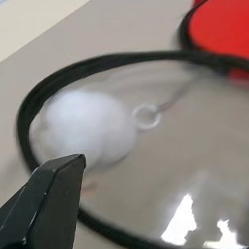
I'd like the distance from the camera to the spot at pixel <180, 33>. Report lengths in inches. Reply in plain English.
Somewhere near 11.3 inches.
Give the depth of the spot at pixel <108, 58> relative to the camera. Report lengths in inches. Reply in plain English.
9.3 inches, roughly.
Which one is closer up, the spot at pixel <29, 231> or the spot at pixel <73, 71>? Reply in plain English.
The spot at pixel <29, 231> is closest.
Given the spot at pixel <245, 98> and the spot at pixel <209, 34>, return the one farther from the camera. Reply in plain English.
The spot at pixel <209, 34>, by depth.
